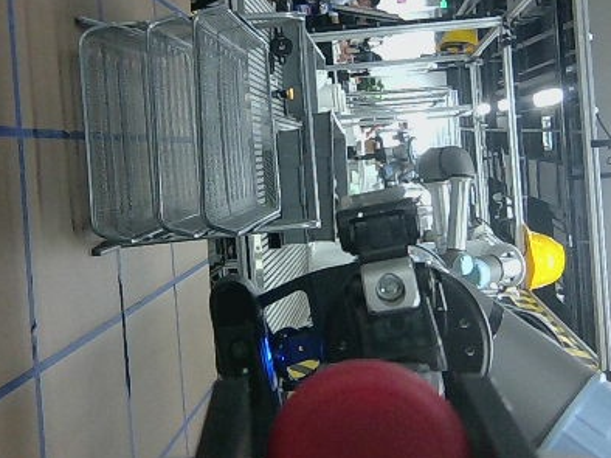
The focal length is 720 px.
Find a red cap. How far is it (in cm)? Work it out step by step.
Location: (371, 452)
Edges: (269, 444), (467, 444)
Apparent span = 467 - 269 = 198 px
True span ~ 3.9 cm
Distance from the camera = focal length * true span / apparent span = 720 * 3.9 / 198 = 14.2 cm
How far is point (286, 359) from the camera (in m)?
0.336
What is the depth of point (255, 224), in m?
0.967
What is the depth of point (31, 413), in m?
0.713
